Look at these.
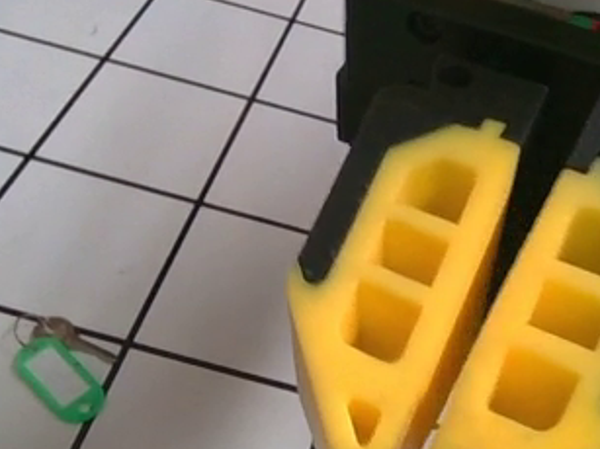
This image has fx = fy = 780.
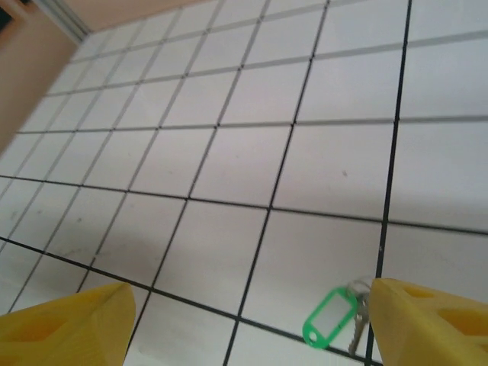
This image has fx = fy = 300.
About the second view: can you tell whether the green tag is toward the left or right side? Right
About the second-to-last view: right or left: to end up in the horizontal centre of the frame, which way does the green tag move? Right
